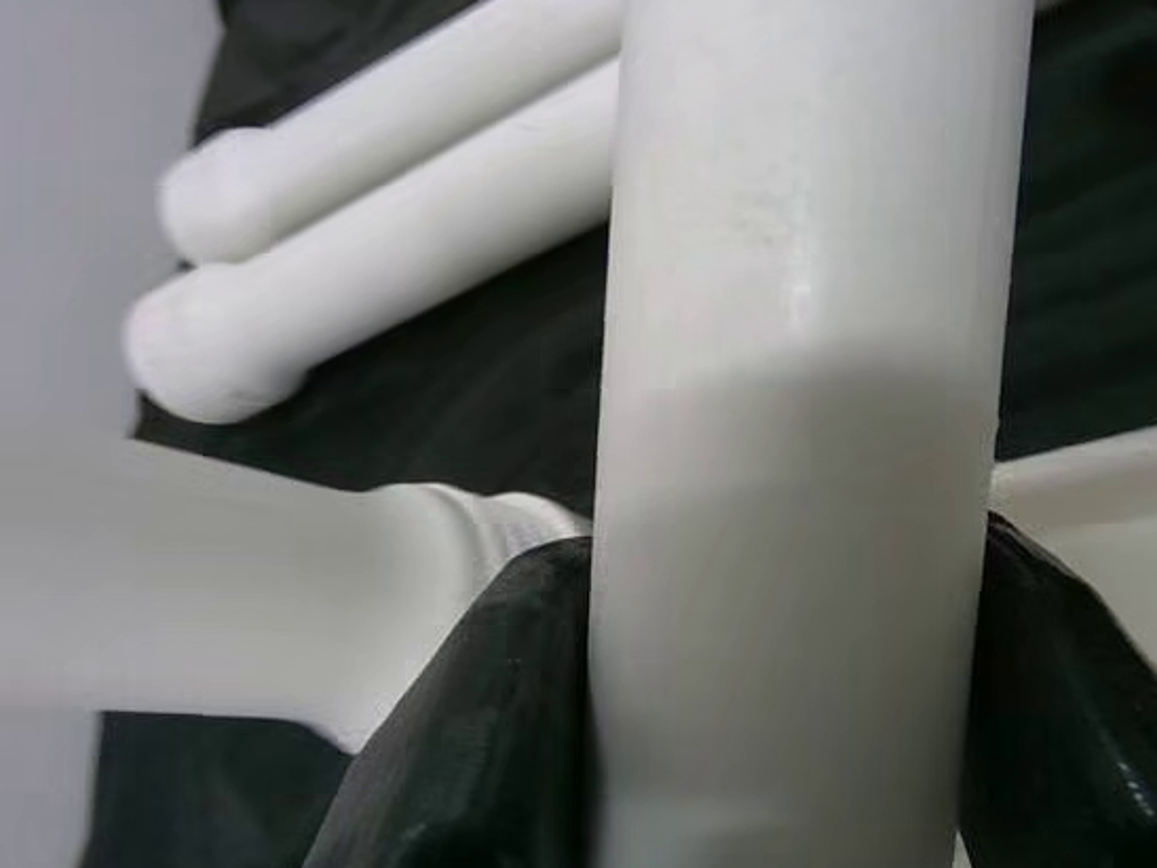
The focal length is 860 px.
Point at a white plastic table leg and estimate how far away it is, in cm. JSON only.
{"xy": [818, 174], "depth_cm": 6.7}
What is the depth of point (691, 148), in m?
0.070
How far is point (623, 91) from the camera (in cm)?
7.8
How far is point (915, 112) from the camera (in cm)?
6.8
